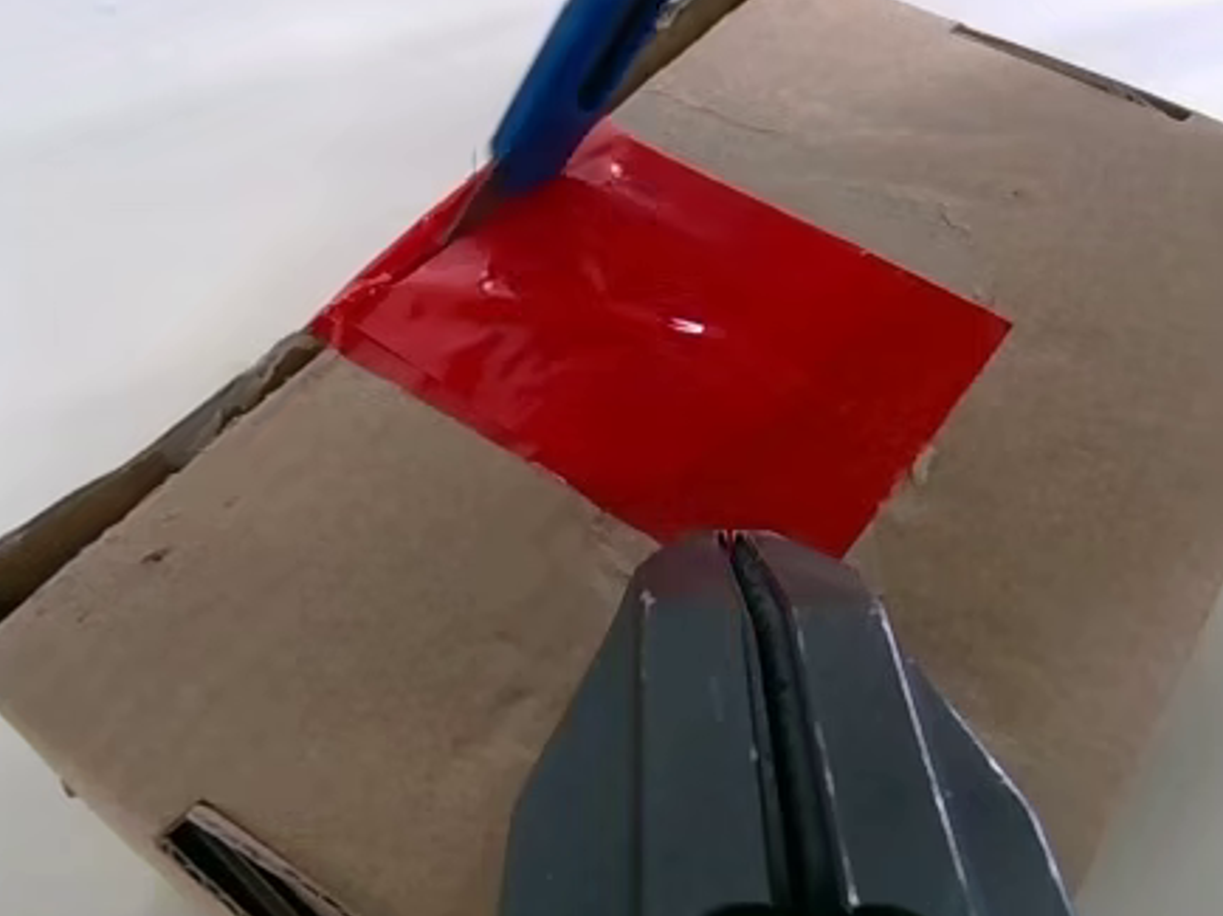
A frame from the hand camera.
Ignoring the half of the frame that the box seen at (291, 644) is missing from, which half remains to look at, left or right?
left

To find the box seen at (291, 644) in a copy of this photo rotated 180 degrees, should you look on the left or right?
right

